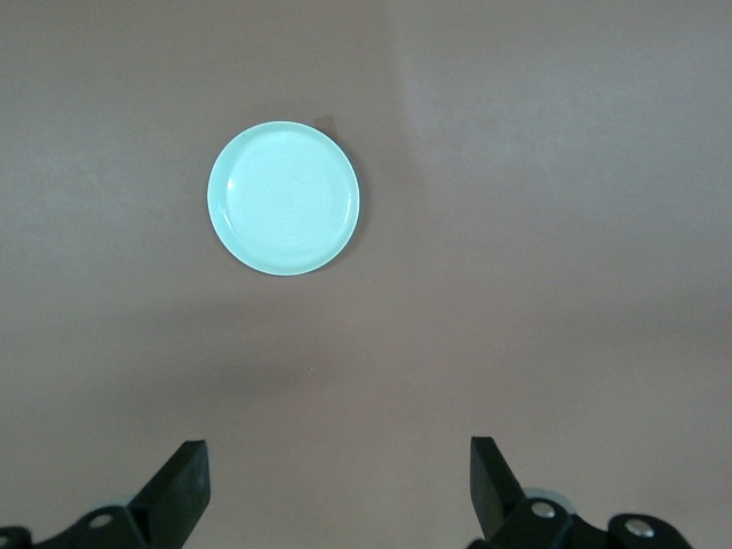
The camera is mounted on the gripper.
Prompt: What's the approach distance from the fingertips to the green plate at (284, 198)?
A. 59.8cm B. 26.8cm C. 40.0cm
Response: C. 40.0cm

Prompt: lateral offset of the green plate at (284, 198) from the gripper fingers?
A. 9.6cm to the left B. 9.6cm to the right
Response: A. 9.6cm to the left

